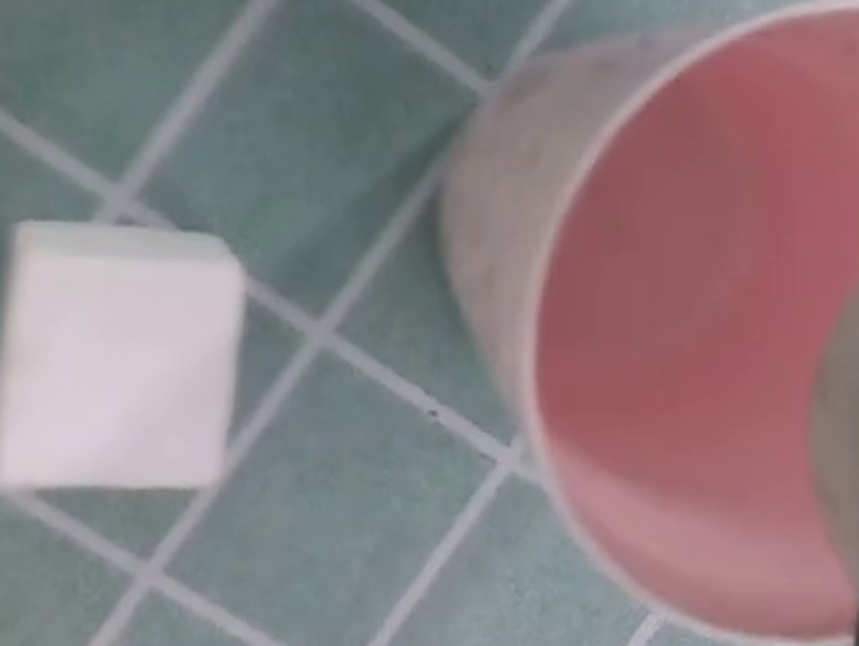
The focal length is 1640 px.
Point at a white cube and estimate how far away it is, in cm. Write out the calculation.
Position in the image: (120, 344)
Edges: (107, 485), (128, 227)
Apparent span = sqrt((128 - 107)**2 + (485 - 227)**2) = 259 px
Physical span ~ 3.8 cm
Distance = focal length * physical span / apparent span = 1640 * 3.8 / 259 = 24.1 cm
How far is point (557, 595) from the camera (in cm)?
28.7
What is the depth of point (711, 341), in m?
0.270
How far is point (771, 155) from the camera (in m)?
0.266
